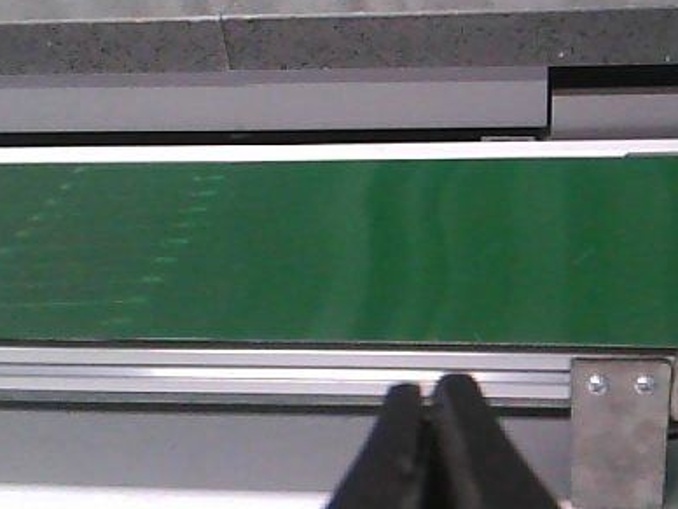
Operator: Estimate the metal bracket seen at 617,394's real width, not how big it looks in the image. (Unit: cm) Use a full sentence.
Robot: The metal bracket seen at 617,394 is approximately 3.3 cm in width.
